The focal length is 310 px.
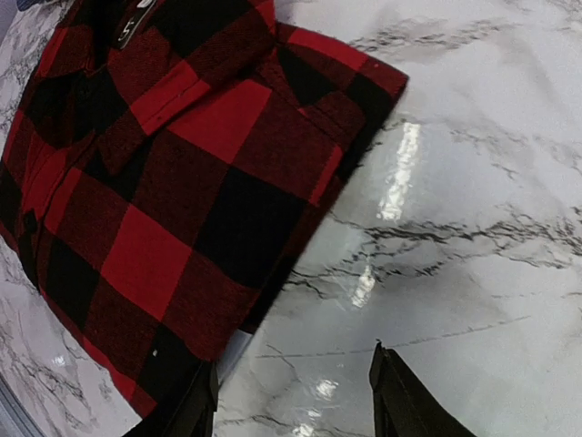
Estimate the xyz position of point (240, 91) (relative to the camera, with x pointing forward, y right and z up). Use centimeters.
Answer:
(12.7, -1.8, 5.4)

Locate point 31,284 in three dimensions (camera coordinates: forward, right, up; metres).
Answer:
(0.219, -0.232, -0.063)

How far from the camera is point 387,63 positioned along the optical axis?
132 mm

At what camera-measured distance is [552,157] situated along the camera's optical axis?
4.03 inches

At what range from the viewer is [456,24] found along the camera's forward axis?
121 mm

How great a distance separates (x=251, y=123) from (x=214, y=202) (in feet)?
0.116

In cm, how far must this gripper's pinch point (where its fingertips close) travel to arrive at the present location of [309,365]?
4.3

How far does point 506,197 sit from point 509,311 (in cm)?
4.9

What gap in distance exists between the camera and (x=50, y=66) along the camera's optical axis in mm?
146

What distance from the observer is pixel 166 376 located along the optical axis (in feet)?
0.397

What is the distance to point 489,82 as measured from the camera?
11.4 centimetres

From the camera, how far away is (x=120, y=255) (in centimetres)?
12.9

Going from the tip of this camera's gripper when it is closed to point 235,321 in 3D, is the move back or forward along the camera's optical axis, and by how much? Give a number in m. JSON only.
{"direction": "forward", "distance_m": 0.023}

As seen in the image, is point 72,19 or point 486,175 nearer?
point 486,175

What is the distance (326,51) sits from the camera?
12.4 centimetres

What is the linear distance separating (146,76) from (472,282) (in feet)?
0.551

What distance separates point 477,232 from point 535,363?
0.068 meters

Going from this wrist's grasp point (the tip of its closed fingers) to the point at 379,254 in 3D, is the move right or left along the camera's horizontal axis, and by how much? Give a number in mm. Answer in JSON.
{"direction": "right", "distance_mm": 39}

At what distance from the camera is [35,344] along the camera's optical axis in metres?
0.215

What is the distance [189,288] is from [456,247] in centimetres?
11.1

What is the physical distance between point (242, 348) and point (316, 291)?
0.048 meters

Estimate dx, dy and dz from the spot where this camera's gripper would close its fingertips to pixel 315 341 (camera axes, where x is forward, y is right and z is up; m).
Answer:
(0.039, 0.013, -0.004)

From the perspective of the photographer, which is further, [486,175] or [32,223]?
[32,223]

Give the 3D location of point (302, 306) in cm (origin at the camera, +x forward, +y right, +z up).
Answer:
(13.6, 0.8, -4.0)

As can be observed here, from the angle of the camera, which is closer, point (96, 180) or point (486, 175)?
point (486, 175)
